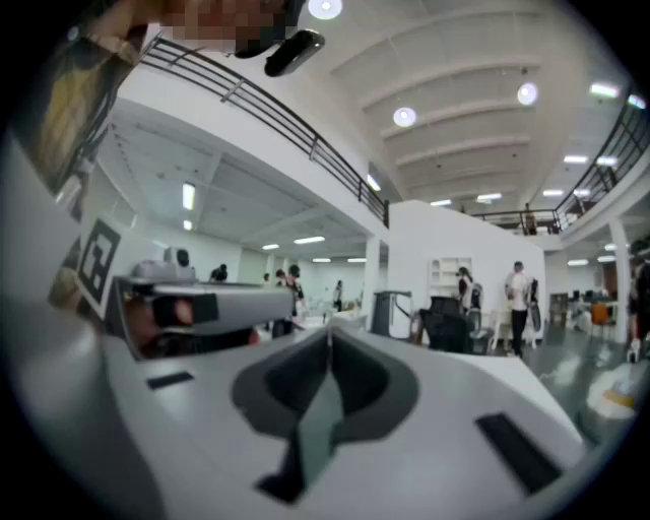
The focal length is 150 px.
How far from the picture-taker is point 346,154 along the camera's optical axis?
3.219 meters

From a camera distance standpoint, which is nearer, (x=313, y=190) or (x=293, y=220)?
(x=313, y=190)

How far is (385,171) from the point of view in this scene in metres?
4.418

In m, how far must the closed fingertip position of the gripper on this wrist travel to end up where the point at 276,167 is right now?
1.947

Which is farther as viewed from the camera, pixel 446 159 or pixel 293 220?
pixel 446 159

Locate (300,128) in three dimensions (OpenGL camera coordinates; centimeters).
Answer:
(-46.7, 203.2, -202.6)

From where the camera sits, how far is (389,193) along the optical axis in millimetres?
6197

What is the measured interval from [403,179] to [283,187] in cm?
580.6

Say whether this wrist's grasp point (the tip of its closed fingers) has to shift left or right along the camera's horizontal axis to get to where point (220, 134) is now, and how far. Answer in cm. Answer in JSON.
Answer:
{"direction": "left", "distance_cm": 108.8}

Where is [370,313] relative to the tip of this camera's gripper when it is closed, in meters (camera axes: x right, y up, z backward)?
(0.864, -1.178, -2.893)

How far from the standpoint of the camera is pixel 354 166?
135.59 inches

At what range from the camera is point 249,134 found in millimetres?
1341

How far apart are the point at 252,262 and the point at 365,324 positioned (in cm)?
502.5

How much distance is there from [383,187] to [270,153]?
5.699 meters

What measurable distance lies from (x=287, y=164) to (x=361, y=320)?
2954mm

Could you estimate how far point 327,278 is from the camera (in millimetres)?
7110

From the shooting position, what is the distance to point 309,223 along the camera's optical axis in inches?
147.81

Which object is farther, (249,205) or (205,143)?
(249,205)

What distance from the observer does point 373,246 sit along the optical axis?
336.0cm

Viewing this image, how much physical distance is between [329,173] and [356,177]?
0.930m

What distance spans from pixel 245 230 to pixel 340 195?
11.297ft

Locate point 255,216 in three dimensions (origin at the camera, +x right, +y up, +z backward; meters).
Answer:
(-1.827, 0.932, -3.509)

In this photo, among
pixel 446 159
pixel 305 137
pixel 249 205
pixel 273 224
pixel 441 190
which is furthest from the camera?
pixel 441 190

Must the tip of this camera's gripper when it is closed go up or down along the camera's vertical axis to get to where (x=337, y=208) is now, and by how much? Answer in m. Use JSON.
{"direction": "up", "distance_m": 0.787}

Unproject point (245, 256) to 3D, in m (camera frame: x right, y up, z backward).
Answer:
(-3.390, -0.085, -5.709)

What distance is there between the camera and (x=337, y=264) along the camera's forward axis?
23.134 feet

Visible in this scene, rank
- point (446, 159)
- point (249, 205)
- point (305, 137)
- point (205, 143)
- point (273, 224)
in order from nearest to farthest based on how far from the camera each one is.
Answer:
1. point (205, 143)
2. point (305, 137)
3. point (249, 205)
4. point (273, 224)
5. point (446, 159)
